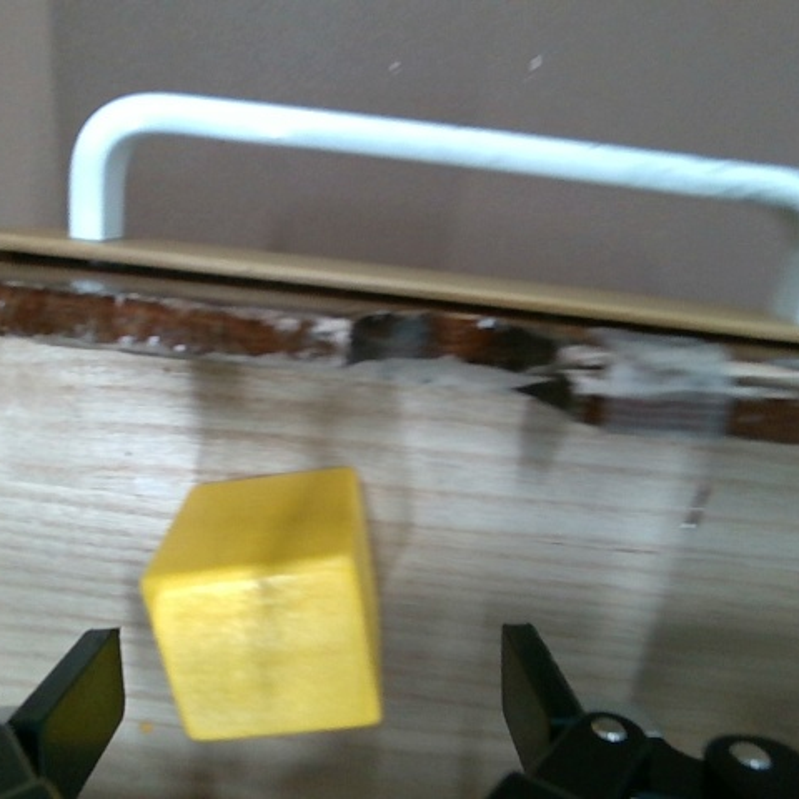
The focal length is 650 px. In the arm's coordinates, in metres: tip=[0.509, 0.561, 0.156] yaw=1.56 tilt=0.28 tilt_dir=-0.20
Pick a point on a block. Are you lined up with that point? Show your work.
Block: pixel (265, 605)
Going straight down, the gripper lands at: (313, 636)
Gap right in the image ≈ -0.008 m
Gap up in the image ≈ 0.021 m
Image right, in the arm's axes = (cos(yaw), sin(yaw)) = (cos(1.56), sin(1.56)) = (0.011, 1.000)
Image up, in the arm's axes = (-sin(yaw), cos(yaw)) = (-1.000, 0.011)
Move = gap right × image right + gap up × image up = -0.008 × (0.011, 1.000) + 0.021 × (-1.000, 0.011) = (-0.021, -0.008) m
Target = tip + move = (0.509, 0.561) + (-0.021, -0.008) = (0.488, 0.553) m
Length of the move = √((-0.021)² + (-0.008)²) = 0.022 m
Lined up (within 0.02 m)? 0.022 ≥ 0.02, so no
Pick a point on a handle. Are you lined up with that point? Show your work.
Handle: pixel (466, 150)
Going straight down, the gripper lands at: (313, 636)
Gap right in the image ≈ 0.034 m
Gap up in the image ≈ 0.114 m
Image right, in the arm's axes = (cos(yaw), sin(yaw)) = (cos(1.56), sin(1.56)) = (0.011, 1.000)
Image up, in the arm's axes = (-sin(yaw), cos(yaw)) = (-1.000, 0.011)
Move = gap right × image right + gap up × image up = 0.034 × (0.011, 1.000) + 0.114 × (-1.000, 0.011) = (-0.114, 0.035) m
Target = tip + move = (0.509, 0.561) + (-0.114, 0.035) = (0.395, 0.596) m
Length of the move = √((-0.114)² + 0.035²) = 0.119 m
Lined up (within 0.02 m)? 0.119 ≥ 0.02, so no
